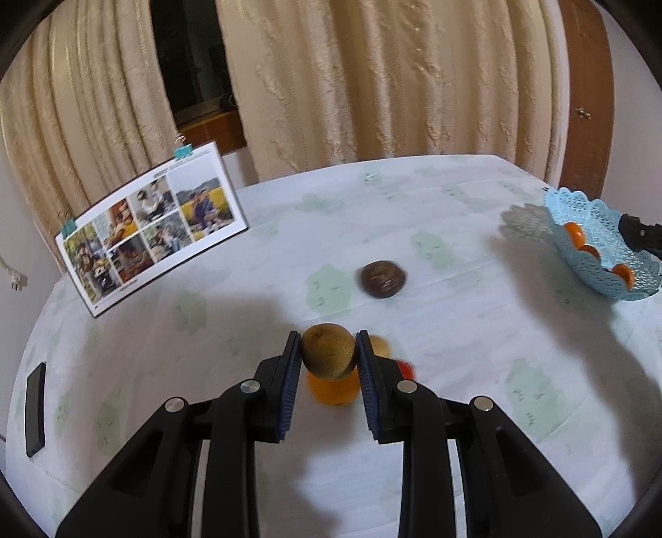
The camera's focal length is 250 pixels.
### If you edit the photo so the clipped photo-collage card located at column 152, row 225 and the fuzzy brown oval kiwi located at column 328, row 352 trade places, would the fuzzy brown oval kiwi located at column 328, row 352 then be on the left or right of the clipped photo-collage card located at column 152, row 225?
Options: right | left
left

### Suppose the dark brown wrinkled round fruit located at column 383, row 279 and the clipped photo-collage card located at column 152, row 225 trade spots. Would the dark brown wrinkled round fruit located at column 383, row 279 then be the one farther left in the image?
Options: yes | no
yes

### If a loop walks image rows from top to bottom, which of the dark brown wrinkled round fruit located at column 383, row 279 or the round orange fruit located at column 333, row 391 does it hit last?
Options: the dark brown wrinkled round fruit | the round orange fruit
the round orange fruit

